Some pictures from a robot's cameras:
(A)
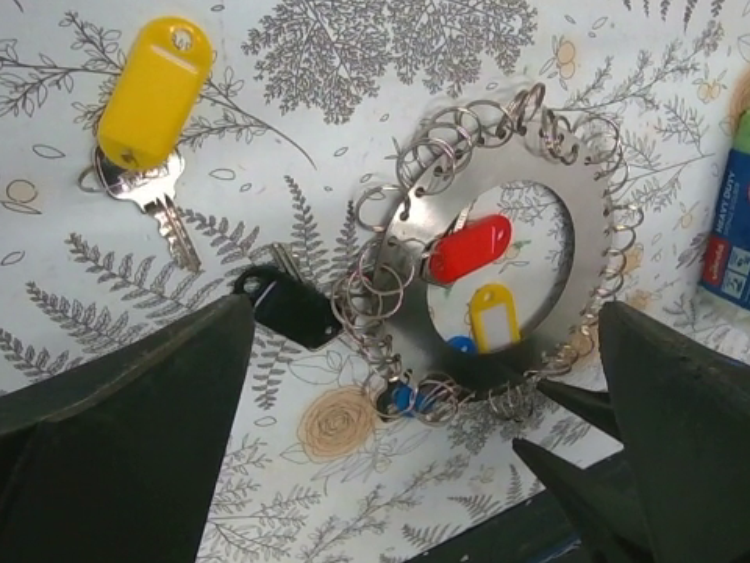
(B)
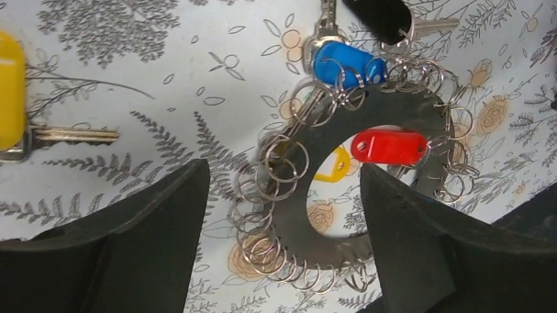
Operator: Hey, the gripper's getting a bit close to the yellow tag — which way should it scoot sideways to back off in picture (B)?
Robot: right
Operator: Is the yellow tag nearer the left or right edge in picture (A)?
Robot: right
